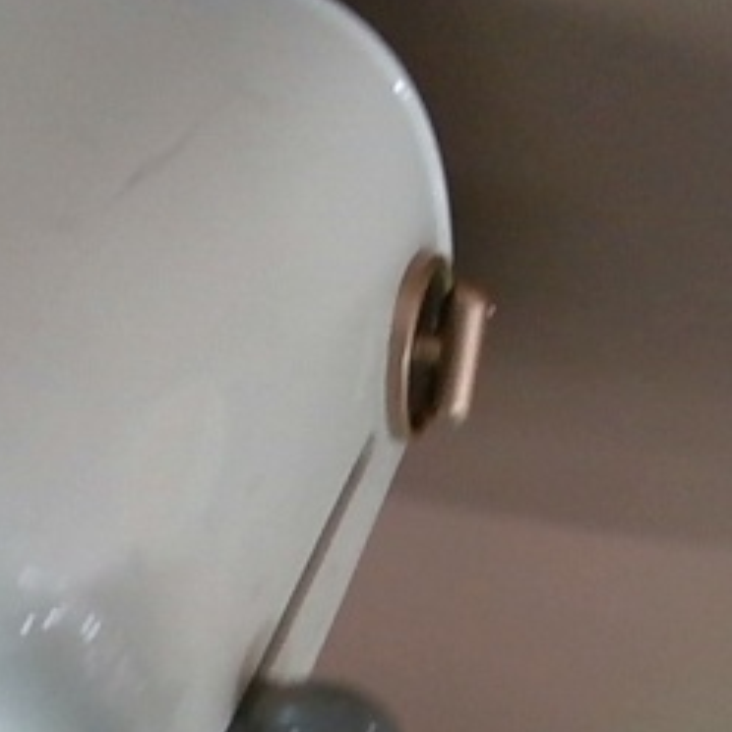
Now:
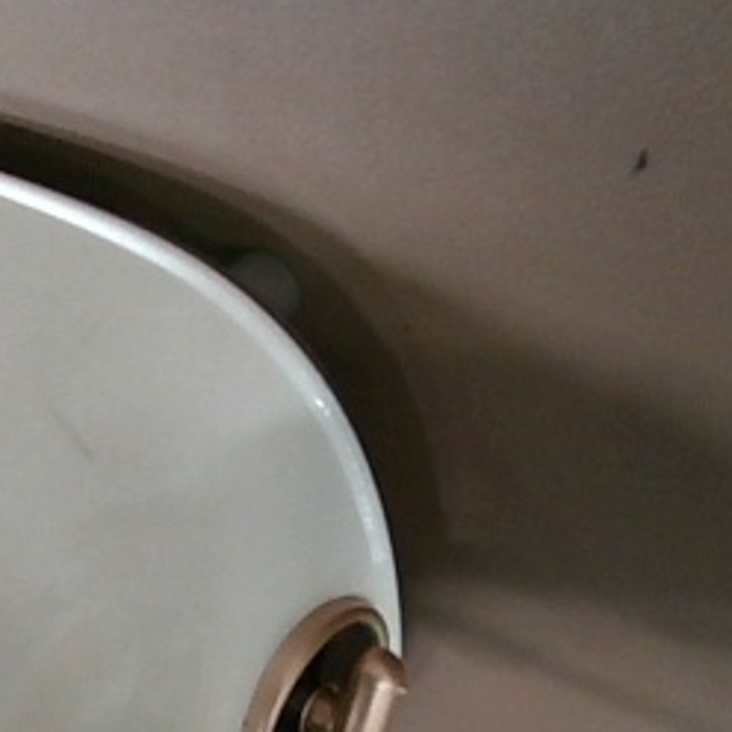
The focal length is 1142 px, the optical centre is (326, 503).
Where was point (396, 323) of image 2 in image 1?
[428, 23]
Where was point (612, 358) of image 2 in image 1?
[619, 5]
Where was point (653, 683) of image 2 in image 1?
[648, 307]
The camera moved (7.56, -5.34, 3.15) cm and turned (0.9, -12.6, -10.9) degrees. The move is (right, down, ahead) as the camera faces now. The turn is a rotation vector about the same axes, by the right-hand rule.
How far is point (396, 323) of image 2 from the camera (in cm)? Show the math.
Same point in image 1: (428, 23)
Lens distortion: small
With the camera's turn undone = (428, 23) rotated by (-0.9, 12.6, 10.9) degrees = (781, 72)
Parallax in x = 781 - 396 = 385 px
Pixels from centre = 781 - 326 = 455 px
Depth = (focal length × move right - pixels from centre × move ahead) / parallax = (1142 × 7.56 - 455 × 3.15) / 385 = (8633.52 - 1433.25) / 385 = 7200.27 / 385 = 18.7 cm
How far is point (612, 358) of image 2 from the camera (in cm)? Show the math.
Same point in image 1: (619, 5)
Lens distortion: small
With the camera's turn undone = (619, 5) rotated by (-0.9, 12.6, 10.9) degrees = (1003, 75)
Parallax in x = 1003 - 612 = 391 px
Pixels from centre = 1003 - 326 = 677 px
Depth = (focal length × move right - pixels from centre × move ahead) / parallax = (1142 × 7.56 - 677 × 3.15) / 391 = (8633.52 - 2132.55) / 391 = 6500.97 / 391 = 16.6 cm
